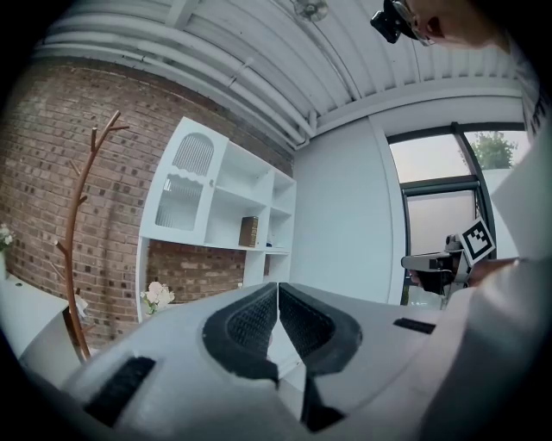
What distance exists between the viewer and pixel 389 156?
0.890m

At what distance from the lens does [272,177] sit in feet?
3.188

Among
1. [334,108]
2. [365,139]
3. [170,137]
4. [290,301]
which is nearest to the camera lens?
[290,301]

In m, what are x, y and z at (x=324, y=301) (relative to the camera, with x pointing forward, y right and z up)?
(0.067, 0.029, -0.049)

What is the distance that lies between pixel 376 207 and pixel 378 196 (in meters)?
0.094

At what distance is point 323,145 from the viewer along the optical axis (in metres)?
1.432

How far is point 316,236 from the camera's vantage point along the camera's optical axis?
1.279m

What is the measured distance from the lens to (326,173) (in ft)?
4.404

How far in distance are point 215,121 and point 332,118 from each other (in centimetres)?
130.4

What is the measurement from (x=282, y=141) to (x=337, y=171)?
2.732 feet

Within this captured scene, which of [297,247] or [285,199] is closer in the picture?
[285,199]

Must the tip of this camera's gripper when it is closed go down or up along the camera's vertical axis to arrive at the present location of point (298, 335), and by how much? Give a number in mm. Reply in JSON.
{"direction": "down", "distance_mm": 27}

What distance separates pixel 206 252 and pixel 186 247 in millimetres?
148

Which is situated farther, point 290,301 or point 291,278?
point 291,278

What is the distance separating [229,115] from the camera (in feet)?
3.466

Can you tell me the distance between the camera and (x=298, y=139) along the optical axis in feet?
4.430

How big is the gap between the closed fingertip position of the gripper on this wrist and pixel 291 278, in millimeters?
1400

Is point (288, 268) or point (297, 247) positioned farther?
point (297, 247)

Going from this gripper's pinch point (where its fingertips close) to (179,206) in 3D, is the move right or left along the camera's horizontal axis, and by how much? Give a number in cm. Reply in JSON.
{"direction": "left", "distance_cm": 45.7}

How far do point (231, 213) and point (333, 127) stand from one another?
1531 mm

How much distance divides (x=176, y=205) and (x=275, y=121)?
120.7 centimetres

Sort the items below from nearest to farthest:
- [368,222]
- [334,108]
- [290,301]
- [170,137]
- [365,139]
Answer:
[290,301] < [170,137] < [368,222] < [365,139] < [334,108]

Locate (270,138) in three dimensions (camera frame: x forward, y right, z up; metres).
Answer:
(1.448, -0.073, 1.012)

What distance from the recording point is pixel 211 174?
2.059 ft

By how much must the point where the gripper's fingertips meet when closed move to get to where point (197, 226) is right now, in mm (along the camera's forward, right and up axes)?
(459, -384, 20)

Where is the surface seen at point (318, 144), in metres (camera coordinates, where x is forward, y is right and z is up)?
(1.494, 0.545, 0.979)

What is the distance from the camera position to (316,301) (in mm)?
68
